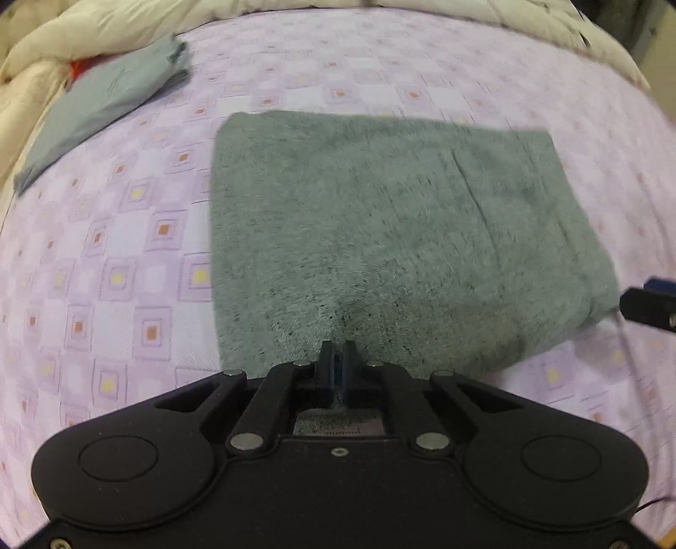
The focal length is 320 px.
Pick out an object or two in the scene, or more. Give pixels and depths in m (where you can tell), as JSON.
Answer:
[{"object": "lilac bedsheet", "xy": [106, 262], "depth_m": 0.213}, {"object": "folded grey pants", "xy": [380, 237]}]

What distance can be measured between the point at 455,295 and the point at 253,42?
0.49m

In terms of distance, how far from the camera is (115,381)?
0.17 metres

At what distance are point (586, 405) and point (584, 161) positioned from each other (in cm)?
27.8

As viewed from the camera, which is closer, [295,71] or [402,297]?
[402,297]

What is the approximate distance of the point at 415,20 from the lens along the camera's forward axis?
0.43m

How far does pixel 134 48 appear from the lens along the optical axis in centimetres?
44.1

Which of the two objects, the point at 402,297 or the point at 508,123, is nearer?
the point at 402,297

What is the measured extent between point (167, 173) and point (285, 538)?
0.990ft

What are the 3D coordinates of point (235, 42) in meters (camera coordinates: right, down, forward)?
(-0.173, -0.384, 0.393)

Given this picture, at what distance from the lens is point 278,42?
382 mm

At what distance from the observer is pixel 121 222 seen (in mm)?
230

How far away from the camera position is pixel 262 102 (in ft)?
0.98

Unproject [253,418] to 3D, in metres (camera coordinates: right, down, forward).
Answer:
(-0.021, 0.034, 0.067)

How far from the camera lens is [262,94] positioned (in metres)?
0.31

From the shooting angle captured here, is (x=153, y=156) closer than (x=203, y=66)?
Yes

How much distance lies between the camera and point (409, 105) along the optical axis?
0.970 ft

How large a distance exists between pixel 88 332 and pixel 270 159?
0.20 metres
